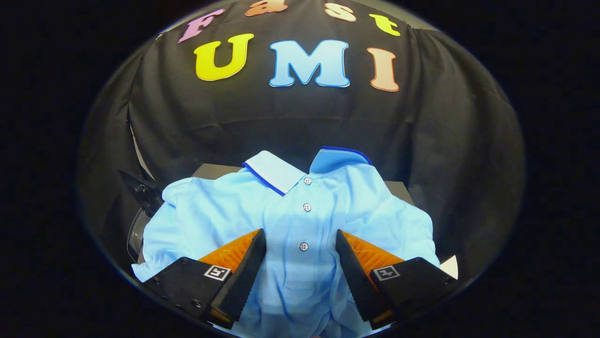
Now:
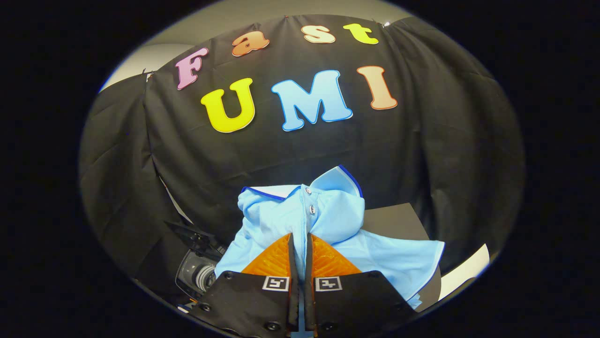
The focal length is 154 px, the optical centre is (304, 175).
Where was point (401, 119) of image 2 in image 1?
[397, 105]
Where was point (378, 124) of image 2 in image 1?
[373, 102]
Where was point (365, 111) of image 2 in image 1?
[363, 86]
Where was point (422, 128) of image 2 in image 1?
[417, 119]
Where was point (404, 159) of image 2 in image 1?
[388, 145]
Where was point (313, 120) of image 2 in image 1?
[305, 80]
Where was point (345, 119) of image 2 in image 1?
[339, 87]
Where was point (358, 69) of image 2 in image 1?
[369, 48]
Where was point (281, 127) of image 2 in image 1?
[268, 82]
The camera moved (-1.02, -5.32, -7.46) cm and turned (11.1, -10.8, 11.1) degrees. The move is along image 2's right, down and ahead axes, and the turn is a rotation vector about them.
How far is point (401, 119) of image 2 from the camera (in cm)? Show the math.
Match in image 1: (397, 105)
Lens distortion: too large to triangulate
Depth by eye: about 67.0 cm
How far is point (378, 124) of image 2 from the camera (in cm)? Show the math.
Match in image 1: (373, 102)
Lens distortion: too large to triangulate
Depth by eye: about 69.1 cm
